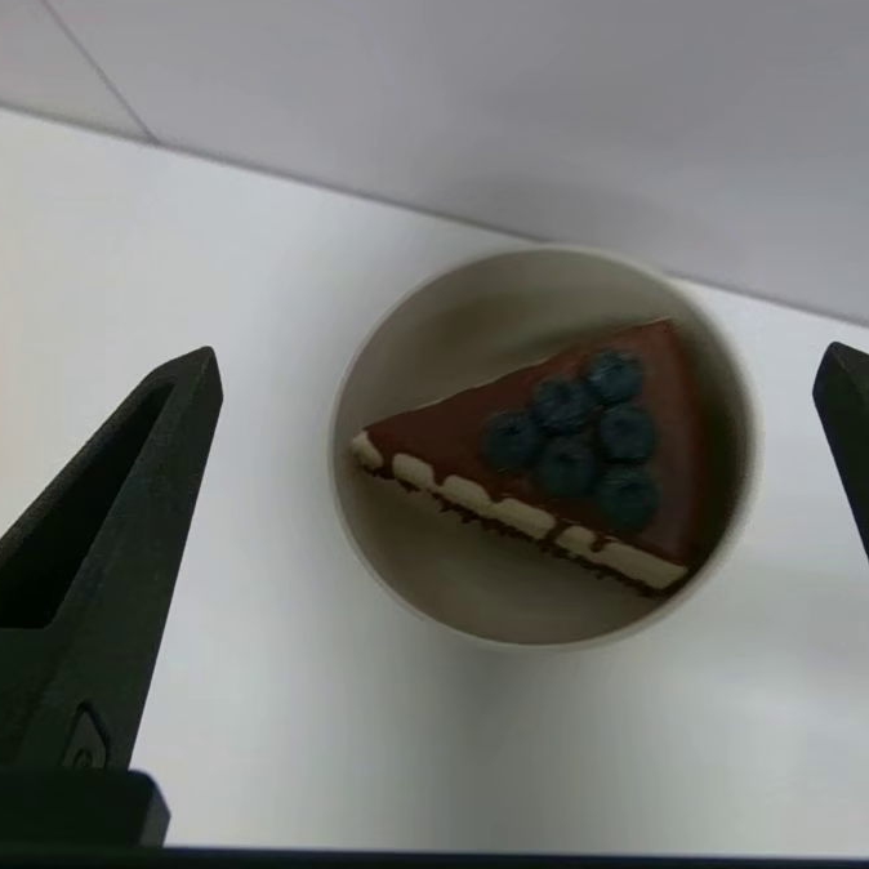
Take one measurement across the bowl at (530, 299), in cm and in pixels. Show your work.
Real size ≈ 13.1 cm
Edges: (542, 246), (542, 646)
Size in pixels = 646 − 246 = 400 px
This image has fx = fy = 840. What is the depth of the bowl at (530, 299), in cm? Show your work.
Depth = focal length × real size ÷ size in pixels = 840 × 13.1 ÷ 400 = 27.5 cm
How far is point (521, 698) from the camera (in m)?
0.270
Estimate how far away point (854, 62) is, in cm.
20.1
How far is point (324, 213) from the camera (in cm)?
36.6
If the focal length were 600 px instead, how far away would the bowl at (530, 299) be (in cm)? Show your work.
Depth = focal length × real size ÷ size in pixels = 600 × 13.1 ÷ 400 = 19.6 cm
